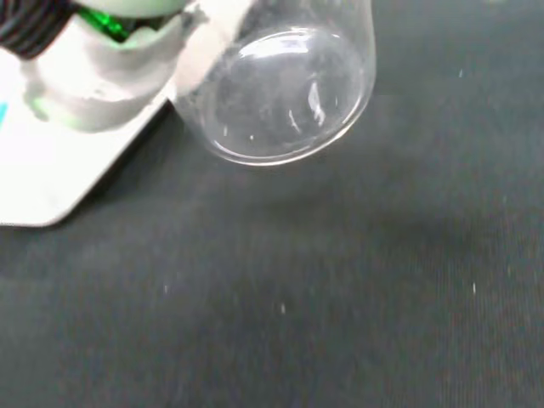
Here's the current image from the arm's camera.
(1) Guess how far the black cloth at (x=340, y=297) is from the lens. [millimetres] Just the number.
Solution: 123
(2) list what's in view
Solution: A clear glass vessel, a white flat object with rounded corners, a whitish part with a bit of green, something black and ridged, and a dark surface.
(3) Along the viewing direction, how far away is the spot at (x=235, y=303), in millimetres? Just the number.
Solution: 128
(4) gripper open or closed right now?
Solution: Can't tell, jaws not clearly visible
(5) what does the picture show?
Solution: A close view of a dark, speckled surface with a clear glass vessel at the top, next to white parts with some green in the upper left.
